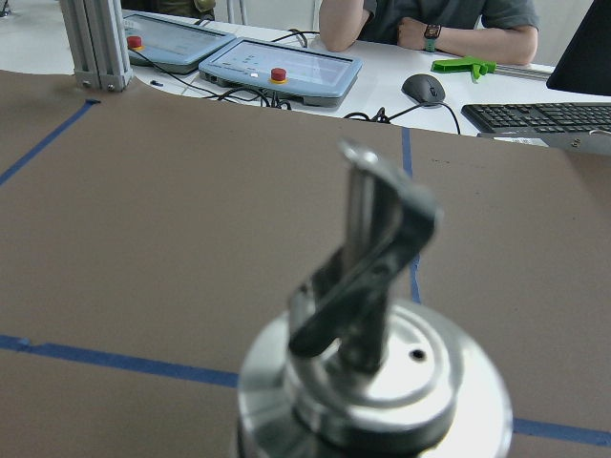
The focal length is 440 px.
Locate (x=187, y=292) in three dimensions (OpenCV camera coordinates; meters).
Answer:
(-0.092, 0.050, 0.341)

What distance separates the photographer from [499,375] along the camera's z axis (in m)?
0.311

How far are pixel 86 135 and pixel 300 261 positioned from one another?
0.305 m

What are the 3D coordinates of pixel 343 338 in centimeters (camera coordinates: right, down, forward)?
(1.3, 4.0, 15.8)

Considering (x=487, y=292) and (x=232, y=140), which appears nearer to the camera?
(x=487, y=292)

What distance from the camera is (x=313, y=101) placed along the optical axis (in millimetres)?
829

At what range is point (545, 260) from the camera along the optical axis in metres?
0.411

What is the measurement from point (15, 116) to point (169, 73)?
0.416 metres

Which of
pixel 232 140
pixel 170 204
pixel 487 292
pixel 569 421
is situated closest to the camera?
pixel 569 421

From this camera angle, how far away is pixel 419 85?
2.993ft

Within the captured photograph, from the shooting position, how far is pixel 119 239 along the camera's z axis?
37.8 centimetres

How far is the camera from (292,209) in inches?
17.06

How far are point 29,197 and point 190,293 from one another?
0.198 m

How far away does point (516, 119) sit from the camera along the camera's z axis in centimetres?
83.6

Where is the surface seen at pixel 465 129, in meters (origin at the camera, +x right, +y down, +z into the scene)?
(0.295, -0.183, 0.820)

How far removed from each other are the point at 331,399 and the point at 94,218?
31.9 centimetres

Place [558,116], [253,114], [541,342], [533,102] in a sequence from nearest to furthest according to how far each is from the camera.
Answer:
[541,342] → [253,114] → [558,116] → [533,102]

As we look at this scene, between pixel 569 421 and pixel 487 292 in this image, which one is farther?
pixel 487 292

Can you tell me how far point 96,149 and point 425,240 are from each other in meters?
0.444

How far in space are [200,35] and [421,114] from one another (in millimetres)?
534

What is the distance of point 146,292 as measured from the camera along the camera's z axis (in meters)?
0.337

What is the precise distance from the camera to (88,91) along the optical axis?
572mm
